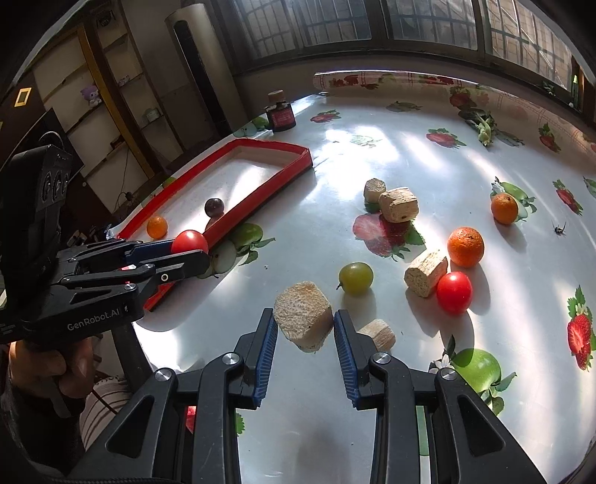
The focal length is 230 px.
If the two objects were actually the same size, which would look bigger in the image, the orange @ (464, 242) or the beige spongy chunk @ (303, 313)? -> the beige spongy chunk
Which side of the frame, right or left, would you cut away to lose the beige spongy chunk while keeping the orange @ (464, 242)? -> left
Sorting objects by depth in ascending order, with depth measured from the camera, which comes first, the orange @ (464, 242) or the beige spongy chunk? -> the beige spongy chunk
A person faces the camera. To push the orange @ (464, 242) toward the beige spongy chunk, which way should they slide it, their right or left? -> right
